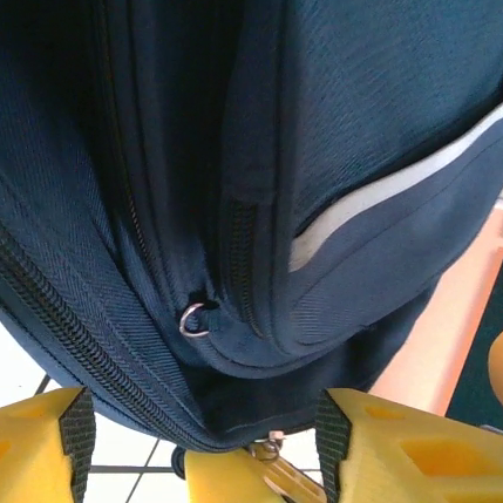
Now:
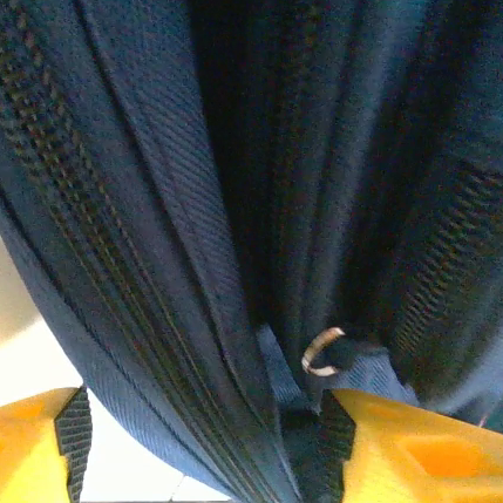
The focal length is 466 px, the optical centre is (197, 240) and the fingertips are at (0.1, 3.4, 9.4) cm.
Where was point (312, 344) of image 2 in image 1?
[183, 316]
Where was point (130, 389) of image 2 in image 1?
[62, 369]
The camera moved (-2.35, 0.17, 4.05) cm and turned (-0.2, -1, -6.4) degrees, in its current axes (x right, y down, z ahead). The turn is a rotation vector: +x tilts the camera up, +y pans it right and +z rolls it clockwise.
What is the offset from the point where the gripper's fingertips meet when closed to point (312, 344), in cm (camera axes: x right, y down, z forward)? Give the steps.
In image 1: (183, 316)
Lens distortion: small
With the camera's turn undone = (183, 316) rotated by (0.2, 1, 6.4) degrees = (183, 313)
Parallax in x = 183 − 312 = -129 px
Pixels from centre = 183 − 197 = -14 px
Depth = (focal length × move right − pixels from centre × move ahead) ÷ parallax = (466 × (-2.35) − (-14) × 4.05) ÷ (-129) = (-1095.1 − (-56.7)) ÷ (-129) = -1038.4 ÷ (-129) = 8.0 cm
Right of the camera = (x − centre x) × depth ÷ focal length = (312 − 197) × 8.0 ÷ 466 = 2.0 cm
Down from the camera = (y − centre y) × depth ÷ focal length = (344 − 240) × 8.0 ÷ 466 = 1.8 cm
Offset = (right, down, depth) − fingertips = (2.0, 1.8, 8.0) − (0.1, 3.4, 9.4) = (1.9, -1.6, -1.4) cm
Would the fingertips close on that exact spot? no
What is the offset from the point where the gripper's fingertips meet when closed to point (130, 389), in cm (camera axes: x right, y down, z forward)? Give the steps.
In image 1: (62, 369)
Lens distortion: small
With the camera's turn undone = (62, 369) rotated by (0.2, 1, 6.4) degrees = (58, 351)
Parallax in x = 58 − 130 = -72 px
Pixels from centre = 58 − 197 = -139 px
Depth = (focal length × move right − pixels from centre × move ahead) ÷ parallax = (466 × (-2.35) − (-139) × 4.05) ÷ (-72) = (-1095.1 − (-562.95)) ÷ (-72) = -532.15 ÷ (-72) = 7.4 cm
Right of the camera = (x − centre x) × depth ÷ focal length = (130 − 197) × 7.4 ÷ 466 = -1.1 cm
Down from the camera = (y − centre y) × depth ÷ focal length = (389 − 240) × 7.4 ÷ 466 = 2.4 cm
Offset = (right, down, depth) − fingertips = (-1.1, 2.4, 7.4) − (0.1, 3.4, 9.4) = (-1.2, -1.0, -2.0) cm
Would the fingertips close on that exact spot? maybe
